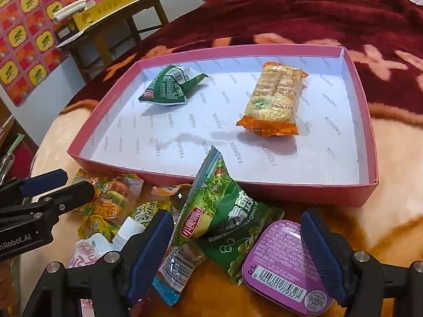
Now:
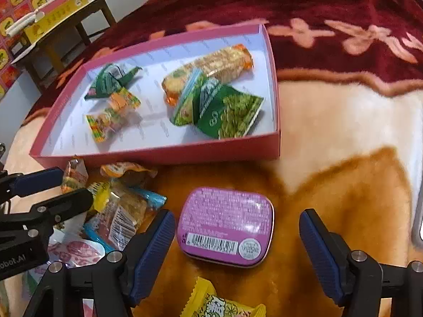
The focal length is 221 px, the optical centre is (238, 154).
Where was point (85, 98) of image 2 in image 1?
[140, 99]
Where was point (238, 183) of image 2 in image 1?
hidden
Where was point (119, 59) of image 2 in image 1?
[182, 62]
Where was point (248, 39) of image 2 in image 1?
[327, 62]
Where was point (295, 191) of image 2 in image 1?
[375, 245]
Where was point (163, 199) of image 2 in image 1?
hidden
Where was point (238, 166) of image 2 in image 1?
[319, 211]
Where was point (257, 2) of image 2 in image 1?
[324, 20]
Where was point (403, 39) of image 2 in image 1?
out of view
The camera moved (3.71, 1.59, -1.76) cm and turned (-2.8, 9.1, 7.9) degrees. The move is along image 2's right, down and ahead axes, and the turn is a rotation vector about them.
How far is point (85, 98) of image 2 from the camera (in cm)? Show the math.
Match in image 1: (140, 99)
Lens distortion: too large to triangulate
Estimated depth ≈ 22.4 cm
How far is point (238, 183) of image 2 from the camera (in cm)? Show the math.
Match in image 1: hidden, so can't triangulate
Estimated depth ≈ 16.0 cm
